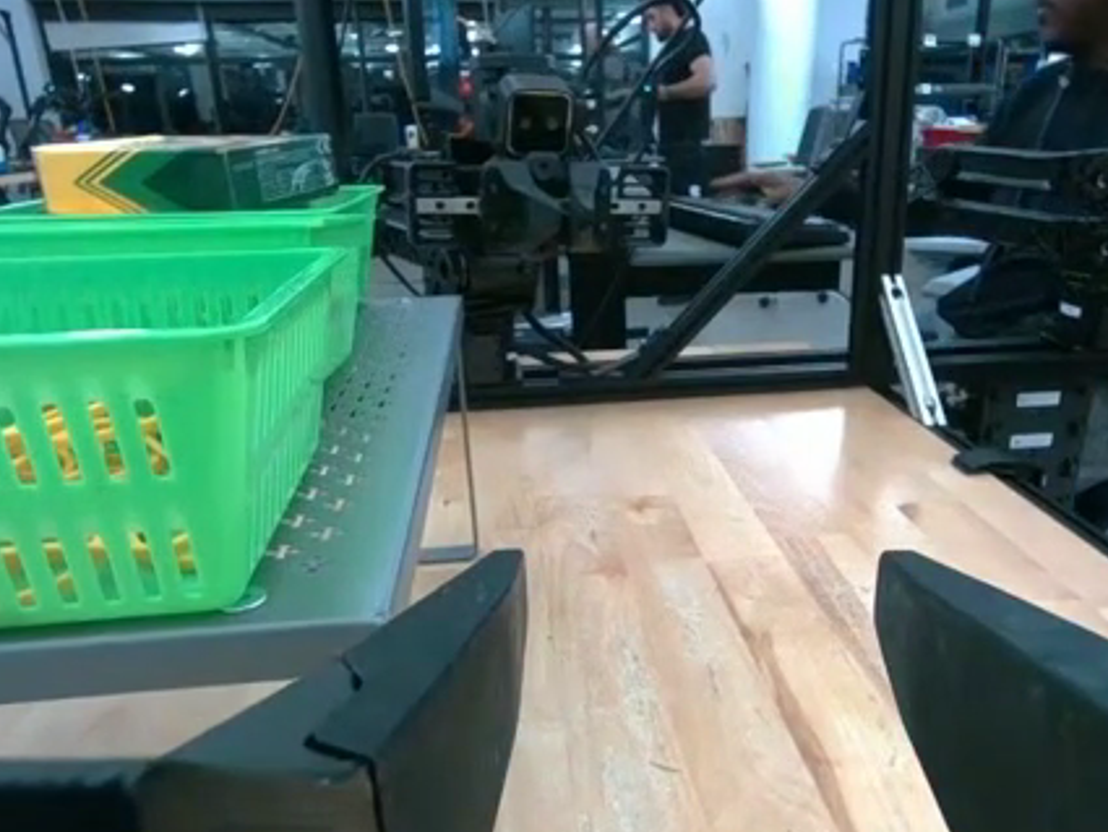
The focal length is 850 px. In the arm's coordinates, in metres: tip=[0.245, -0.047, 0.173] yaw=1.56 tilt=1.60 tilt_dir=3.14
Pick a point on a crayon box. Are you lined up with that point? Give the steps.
Crayon box: pixel (181, 173)
Where the gripper would land if lowered vertically: below the picture
Offset right in the picture ≈ -0.189 m
Offset up in the picture ≈ 0.249 m
Picture right, in the arm's axes = (cos(yaw), sin(yaw)) = (cos(1.56), sin(1.56)) = (0.011, 1.000)
Picture up, in the arm's axes = (-sin(yaw), cos(yaw)) = (-1.000, 0.011)
Move = offset right · picture right + offset up · picture up = -0.189 · (0.011, 1.000) + 0.249 · (-1.000, 0.011) = (-0.251, -0.186) m
Goal = tip + move = (0.245, -0.047) + (-0.251, -0.186) = (-0.006, -0.233) m
Distance to move = √((-0.251)² + (-0.186)²) = 0.312 m
Lined up (within 0.02 m)? 0.312 ≥ 0.02, so no
